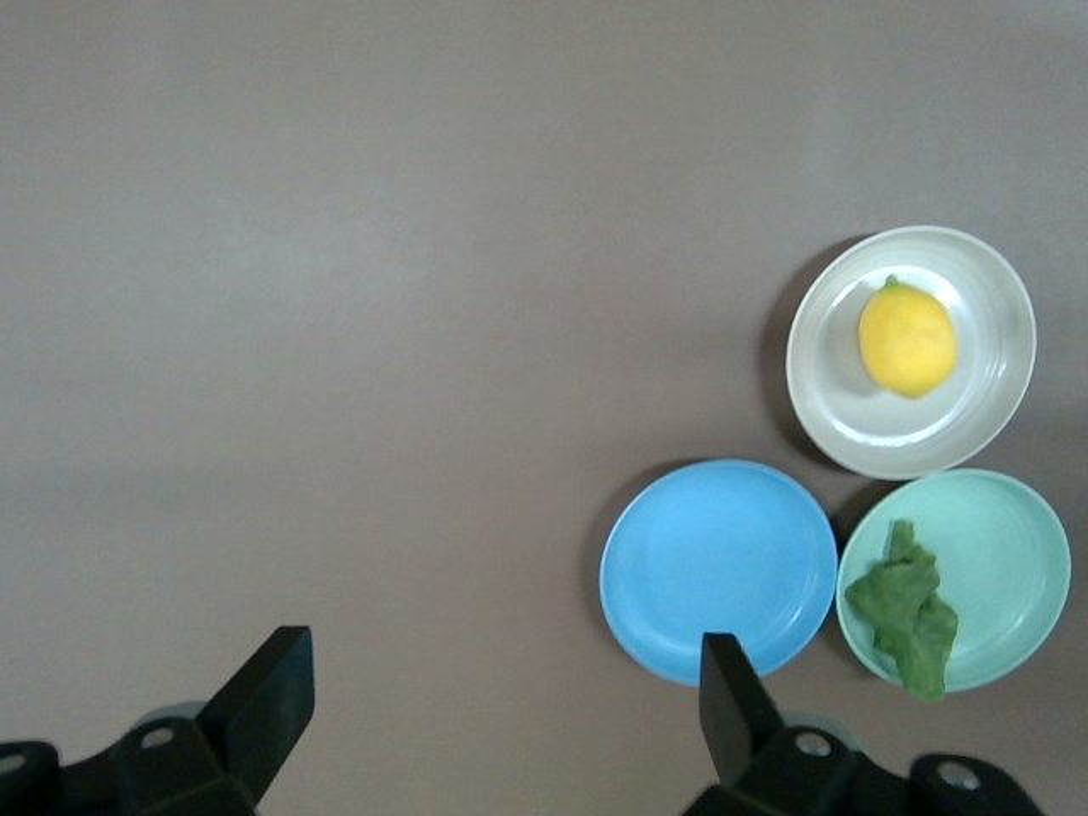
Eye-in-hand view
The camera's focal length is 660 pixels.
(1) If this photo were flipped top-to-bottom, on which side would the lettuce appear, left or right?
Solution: right
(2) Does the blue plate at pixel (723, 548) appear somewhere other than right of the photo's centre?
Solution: no
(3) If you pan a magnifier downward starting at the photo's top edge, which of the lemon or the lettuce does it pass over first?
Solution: the lemon
